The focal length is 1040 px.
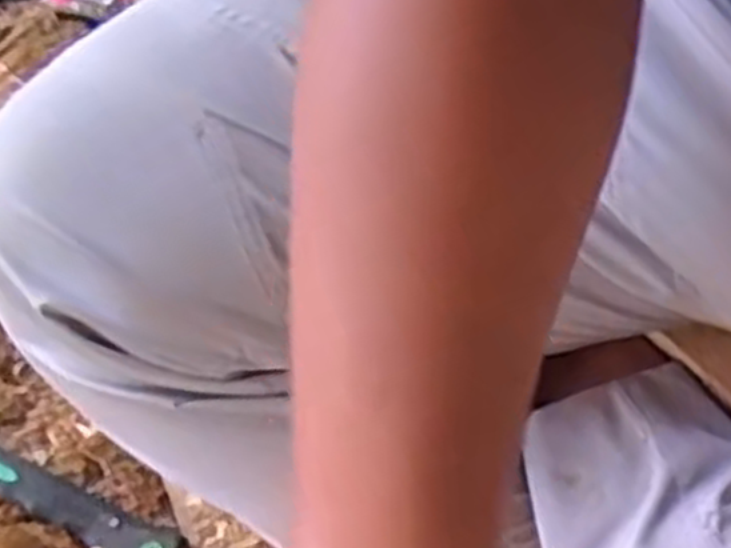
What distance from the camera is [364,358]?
26.6cm

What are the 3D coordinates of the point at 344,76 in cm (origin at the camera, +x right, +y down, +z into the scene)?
(-0.5, -5.2, 27.7)

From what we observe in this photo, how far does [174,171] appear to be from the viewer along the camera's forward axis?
16.76 inches

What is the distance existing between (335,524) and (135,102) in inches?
9.60

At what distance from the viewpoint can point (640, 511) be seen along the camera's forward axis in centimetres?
43.8

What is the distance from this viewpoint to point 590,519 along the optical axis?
0.448 meters

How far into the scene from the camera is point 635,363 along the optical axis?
494 mm

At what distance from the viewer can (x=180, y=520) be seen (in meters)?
0.573

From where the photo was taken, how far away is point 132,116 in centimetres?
43.9

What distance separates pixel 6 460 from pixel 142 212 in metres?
0.225

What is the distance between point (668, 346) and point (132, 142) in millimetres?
264

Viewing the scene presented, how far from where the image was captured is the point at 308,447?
0.266m

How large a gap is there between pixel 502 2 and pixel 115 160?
0.220 m

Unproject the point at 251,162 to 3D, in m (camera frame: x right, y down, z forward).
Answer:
(-0.045, -0.045, 0.421)

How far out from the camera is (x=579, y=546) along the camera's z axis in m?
0.448

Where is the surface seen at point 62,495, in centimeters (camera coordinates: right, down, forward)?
(-16.2, 11.9, 56.5)
